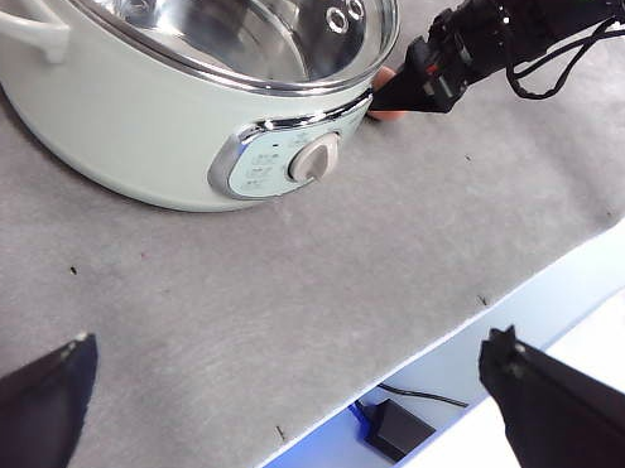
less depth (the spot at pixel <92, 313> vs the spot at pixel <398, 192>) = The spot at pixel <92, 313>
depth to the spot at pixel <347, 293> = 0.426 metres
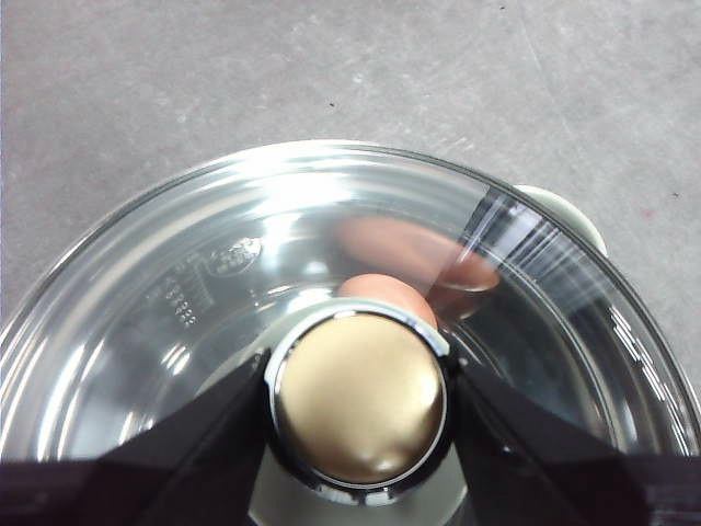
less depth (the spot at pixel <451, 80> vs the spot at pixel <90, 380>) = The spot at pixel <90, 380>
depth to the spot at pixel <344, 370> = 0.110 metres
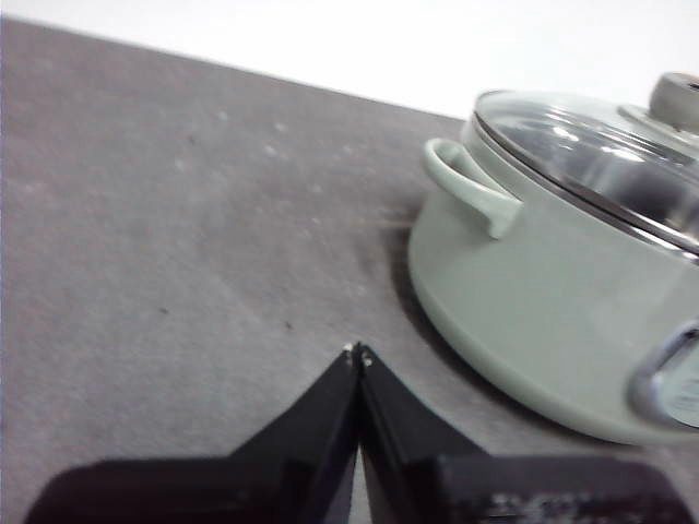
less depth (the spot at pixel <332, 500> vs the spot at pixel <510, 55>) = The spot at pixel <332, 500>
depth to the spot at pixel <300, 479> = 0.065 metres
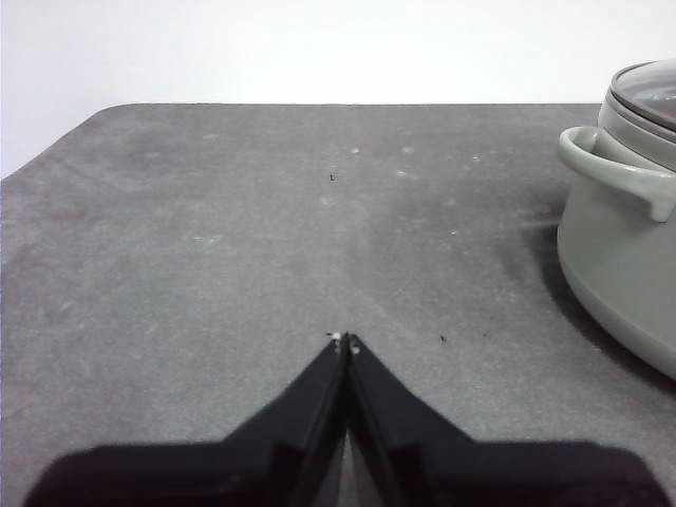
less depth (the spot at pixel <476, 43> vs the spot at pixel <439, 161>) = The spot at pixel <439, 161>
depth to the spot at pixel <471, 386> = 0.274 metres
